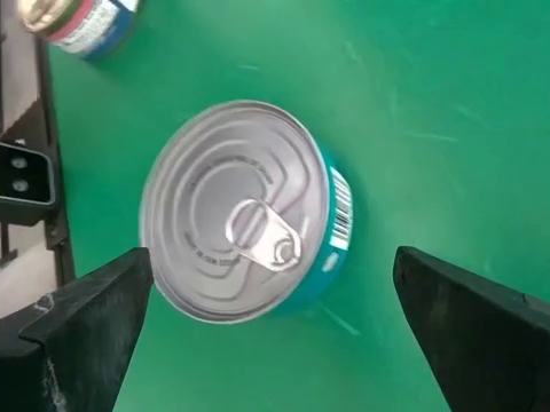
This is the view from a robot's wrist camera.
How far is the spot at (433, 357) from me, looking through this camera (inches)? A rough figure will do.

4 in

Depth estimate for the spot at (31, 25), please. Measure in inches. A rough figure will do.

9 in

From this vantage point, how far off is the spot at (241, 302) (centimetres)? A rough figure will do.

13 cm

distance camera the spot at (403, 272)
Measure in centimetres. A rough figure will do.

10 cm

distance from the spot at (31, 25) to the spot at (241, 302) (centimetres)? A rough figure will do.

24 cm

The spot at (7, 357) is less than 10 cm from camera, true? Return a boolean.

true

